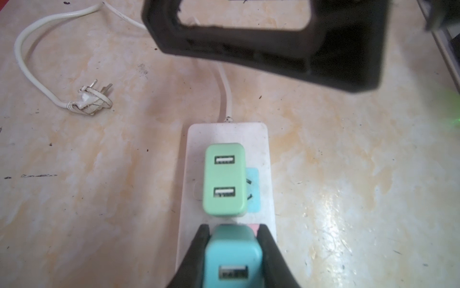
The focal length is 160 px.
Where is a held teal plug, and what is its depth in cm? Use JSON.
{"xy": [233, 256], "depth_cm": 7.0}
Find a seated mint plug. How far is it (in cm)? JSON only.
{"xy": [224, 179], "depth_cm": 9.7}
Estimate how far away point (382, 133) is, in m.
0.179
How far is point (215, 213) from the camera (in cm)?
9.0
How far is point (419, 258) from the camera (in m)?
0.140
